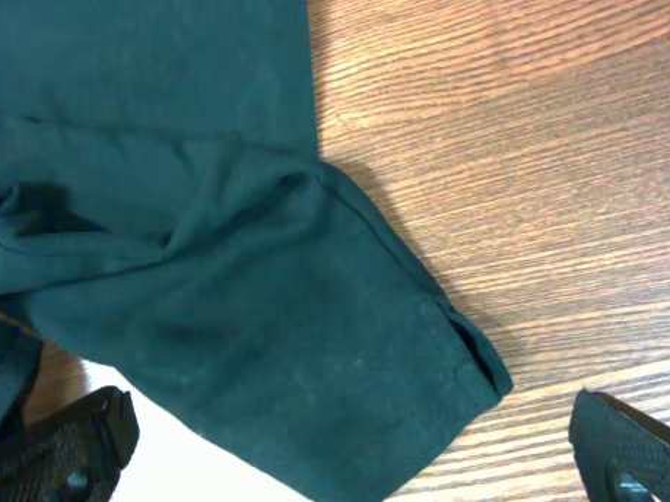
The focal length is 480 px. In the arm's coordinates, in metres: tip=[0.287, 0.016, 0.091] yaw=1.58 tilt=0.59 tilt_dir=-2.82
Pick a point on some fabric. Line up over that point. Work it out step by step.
Fabric: at (121, 205)
Going straight down, the gripper lands at: (404, 354)
Error right in the picture ≈ -0.140 m
Error up in the picture ≈ 0.069 m
Picture right, in the arm's axes = (cos(yaw), sin(yaw)) = (cos(1.58), sin(1.58)) = (-0.009, 1.000)
Picture up, in the arm's axes = (-sin(yaw), cos(yaw)) = (-1.000, -0.009)
Move = error right * picture right + error up * picture up = -0.140 * (-0.009, 1.000) + 0.069 * (-1.000, -0.009) = (-0.068, -0.141) m
New position = tip + move = (0.287, 0.016) + (-0.068, -0.141) = (0.219, -0.125) m
Length of the move = sqrt((-0.068)^2 + (-0.141)^2) = 0.157 m
Lined up before the move (within 0.02 m)? 0.157 >= 0.02, so no
